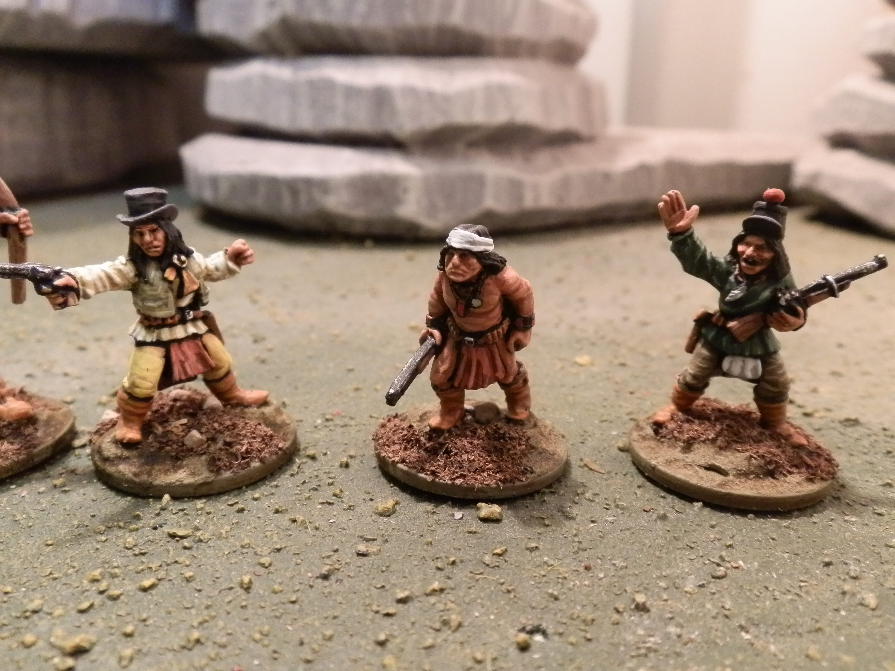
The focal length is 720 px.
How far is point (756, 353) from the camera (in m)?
0.076
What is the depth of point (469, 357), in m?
0.079
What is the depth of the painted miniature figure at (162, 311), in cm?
9.0
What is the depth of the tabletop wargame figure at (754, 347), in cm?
8.9
